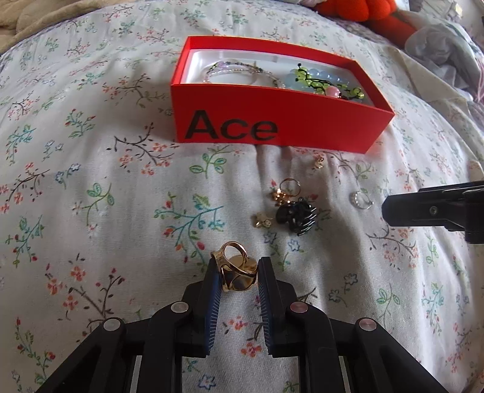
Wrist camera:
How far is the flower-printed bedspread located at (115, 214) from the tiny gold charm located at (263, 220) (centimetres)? Roughly 10.1 cm in a straight line.
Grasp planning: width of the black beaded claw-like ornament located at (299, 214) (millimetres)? About 25 mm across.
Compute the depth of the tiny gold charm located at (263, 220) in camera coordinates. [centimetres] Estimated at 15.1 cm.
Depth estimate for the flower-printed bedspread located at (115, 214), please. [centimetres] Maybe 13.1 cm.
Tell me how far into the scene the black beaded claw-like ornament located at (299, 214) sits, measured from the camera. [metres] It's roughly 0.149 m from the lens.
